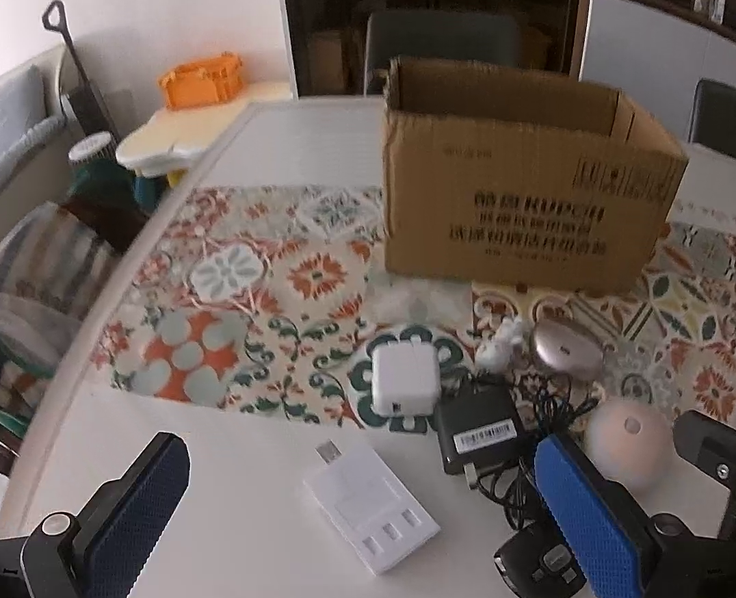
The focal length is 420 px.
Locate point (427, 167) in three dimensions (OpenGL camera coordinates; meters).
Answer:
(0.042, 0.092, -0.282)

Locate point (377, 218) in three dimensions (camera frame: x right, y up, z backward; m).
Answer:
(0.010, 0.084, -0.434)

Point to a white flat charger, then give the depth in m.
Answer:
(371, 505), 0.226 m

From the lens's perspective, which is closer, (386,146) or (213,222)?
(386,146)

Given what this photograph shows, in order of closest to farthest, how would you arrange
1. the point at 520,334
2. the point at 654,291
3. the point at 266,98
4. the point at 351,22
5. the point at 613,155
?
1. the point at 613,155
2. the point at 520,334
3. the point at 654,291
4. the point at 351,22
5. the point at 266,98

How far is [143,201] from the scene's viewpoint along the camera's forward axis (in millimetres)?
1327

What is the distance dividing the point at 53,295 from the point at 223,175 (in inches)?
10.64

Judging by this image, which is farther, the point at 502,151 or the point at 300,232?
the point at 300,232

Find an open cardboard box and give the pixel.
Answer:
(524, 194)

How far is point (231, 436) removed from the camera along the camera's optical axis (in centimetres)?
27.7

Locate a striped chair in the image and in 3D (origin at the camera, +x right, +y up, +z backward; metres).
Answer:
(18, 297), at (-0.395, 0.007, -0.355)

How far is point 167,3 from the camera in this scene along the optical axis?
1.258 metres

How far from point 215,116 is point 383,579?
145.5 cm

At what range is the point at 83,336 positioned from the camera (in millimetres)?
338

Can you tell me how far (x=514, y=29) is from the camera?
31.93 inches

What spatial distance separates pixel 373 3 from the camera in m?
1.082

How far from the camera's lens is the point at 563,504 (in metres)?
0.087

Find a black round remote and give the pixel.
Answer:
(538,560)

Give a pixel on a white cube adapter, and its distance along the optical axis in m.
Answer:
[403,377], 0.268 m

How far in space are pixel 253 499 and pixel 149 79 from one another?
1.921m

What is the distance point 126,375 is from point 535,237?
1.172ft

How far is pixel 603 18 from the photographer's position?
0.794 metres
